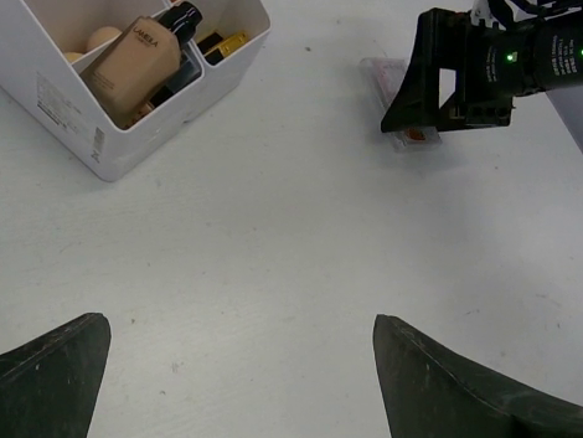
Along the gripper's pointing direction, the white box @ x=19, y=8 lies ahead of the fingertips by 21.7 cm.
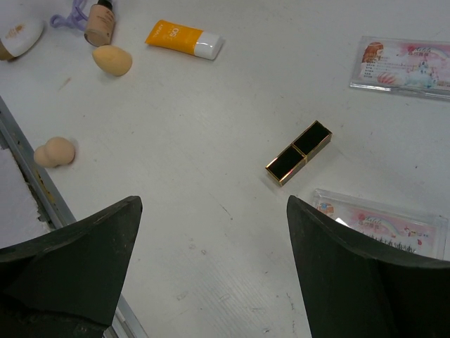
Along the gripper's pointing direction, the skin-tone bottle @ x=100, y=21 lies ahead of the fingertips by 35.6 cm.
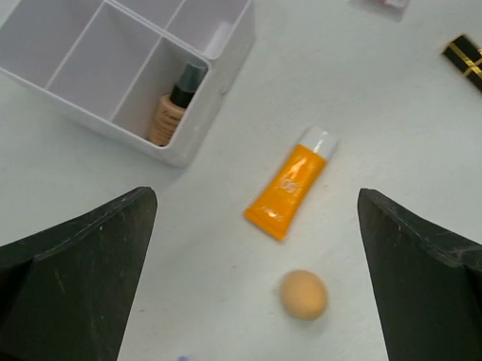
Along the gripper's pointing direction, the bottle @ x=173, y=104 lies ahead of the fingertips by 17.3 cm.
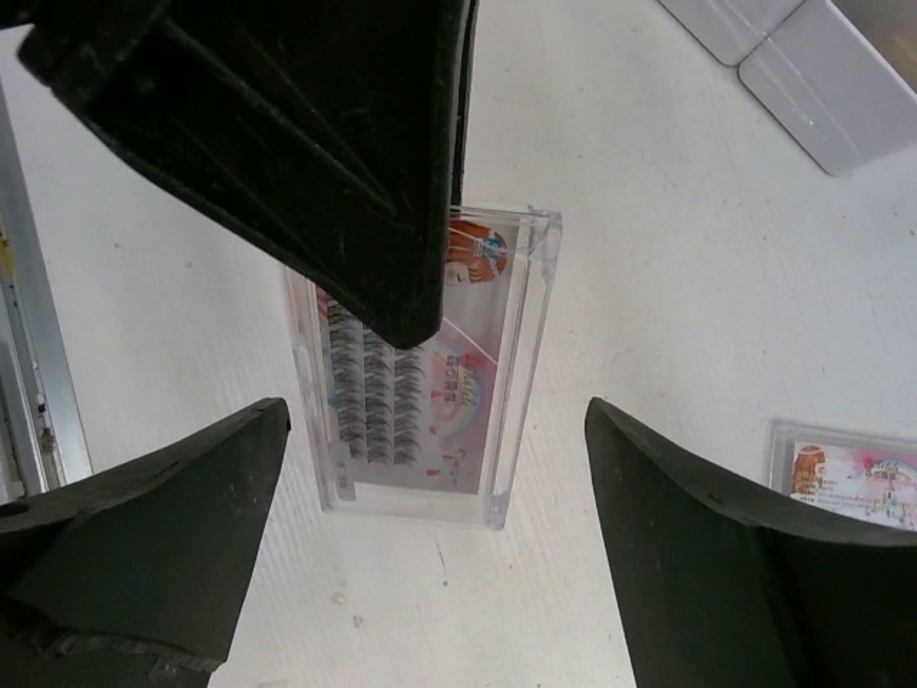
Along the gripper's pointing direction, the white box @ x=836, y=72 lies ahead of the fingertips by 21.2 cm.
